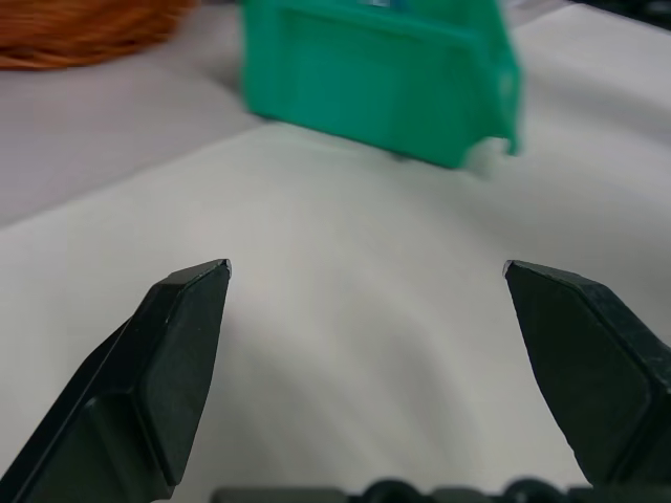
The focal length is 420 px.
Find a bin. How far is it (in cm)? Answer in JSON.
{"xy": [389, 73], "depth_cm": 21.1}
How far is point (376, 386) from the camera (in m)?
0.145
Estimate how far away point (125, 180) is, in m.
0.211
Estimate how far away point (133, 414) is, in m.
0.059
